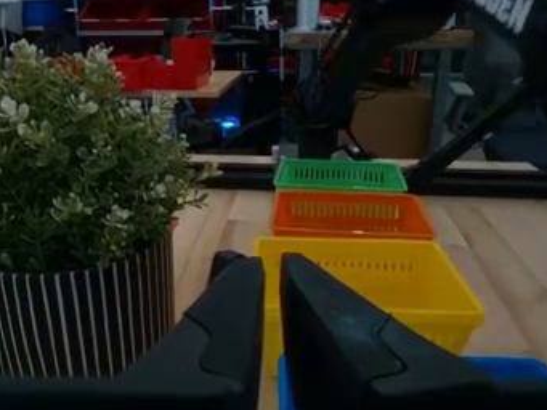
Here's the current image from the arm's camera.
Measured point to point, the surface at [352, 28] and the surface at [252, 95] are 194 centimeters apart.
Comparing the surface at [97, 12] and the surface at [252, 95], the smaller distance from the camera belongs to the surface at [252, 95].
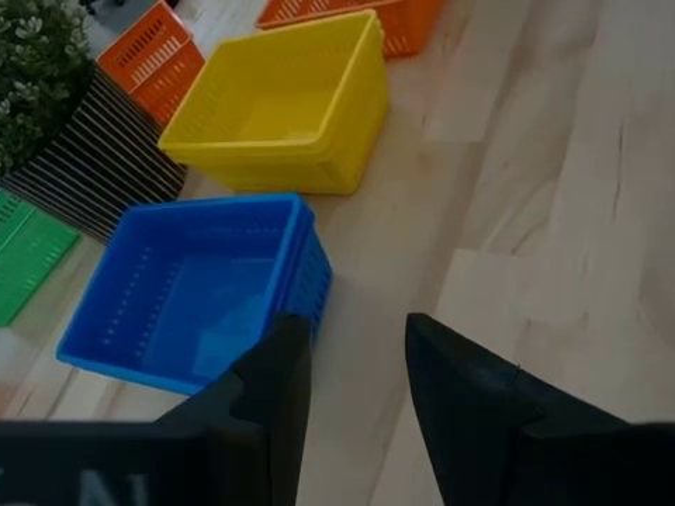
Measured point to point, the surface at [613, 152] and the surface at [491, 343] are 14 centimeters apart.
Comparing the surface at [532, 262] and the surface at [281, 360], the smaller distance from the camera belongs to the surface at [281, 360].
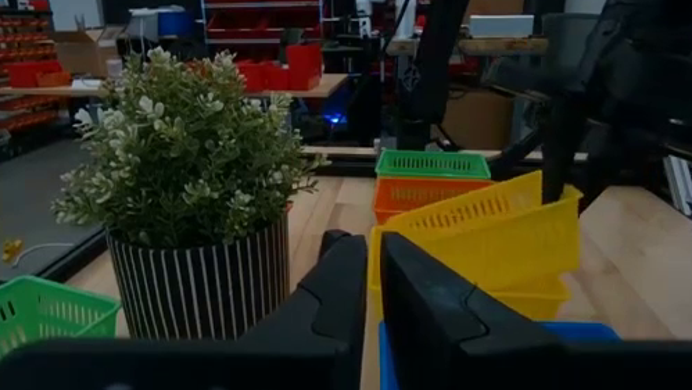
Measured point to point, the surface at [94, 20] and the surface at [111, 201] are 389 centimeters apart.
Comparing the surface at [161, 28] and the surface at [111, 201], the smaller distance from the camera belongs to the surface at [111, 201].
